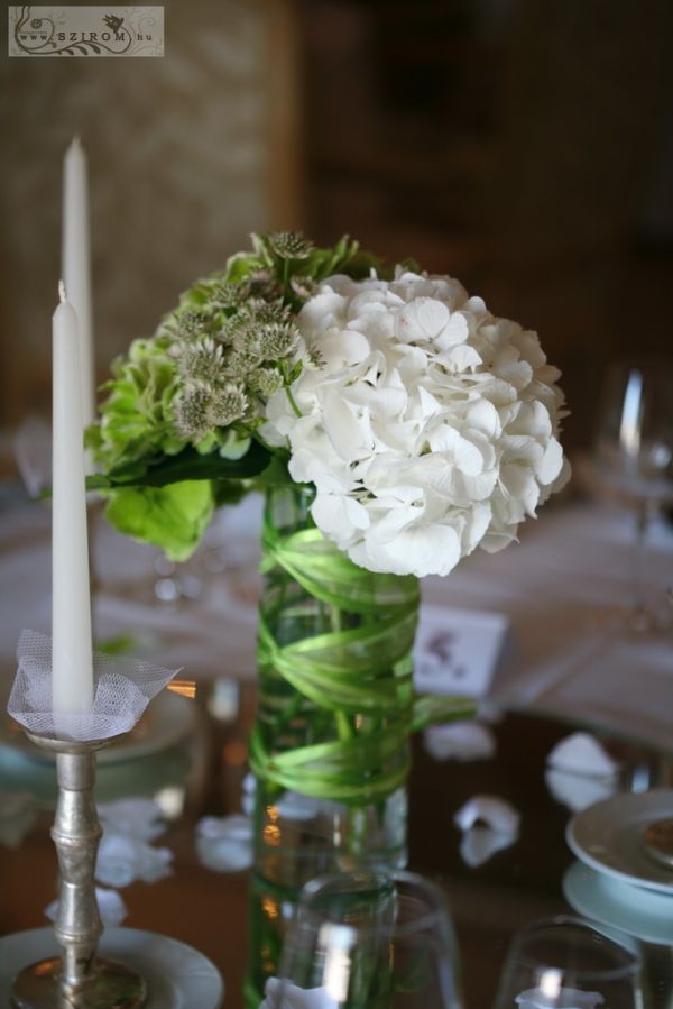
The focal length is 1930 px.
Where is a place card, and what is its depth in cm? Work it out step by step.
Location: (458, 650)
Opposite edges: (416, 687), (499, 613)
Span in the image = sqrt((499 - 416)**2 + (687 - 613)**2) = 111 px
Physical span ~ 9.0 cm
Distance from the camera = focal length * physical span / span in the image = 1930 * 9.0 / 111 = 156.5 cm
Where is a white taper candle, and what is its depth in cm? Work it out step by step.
Location: (68, 526)
Opposite edges: (62, 284), (72, 712)
Span in the image = sqrt((72 - 62)**2 + (712 - 284)**2) = 428 px
Physical span ~ 21.3 cm
Distance from the camera = focal length * physical span / span in the image = 1930 * 21.3 / 428 = 96.0 cm
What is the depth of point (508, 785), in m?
1.34
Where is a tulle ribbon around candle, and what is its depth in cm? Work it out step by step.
Location: (108, 700)
Opposite edges: (11, 689), (153, 696)
Span in the image = sqrt((153 - 11)**2 + (696 - 689)**2) = 142 px
Physical span ~ 7.3 cm
Distance from the camera = focal length * physical span / span in the image = 1930 * 7.3 / 142 = 99.2 cm
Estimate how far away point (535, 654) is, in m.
1.65
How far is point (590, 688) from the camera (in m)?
1.57
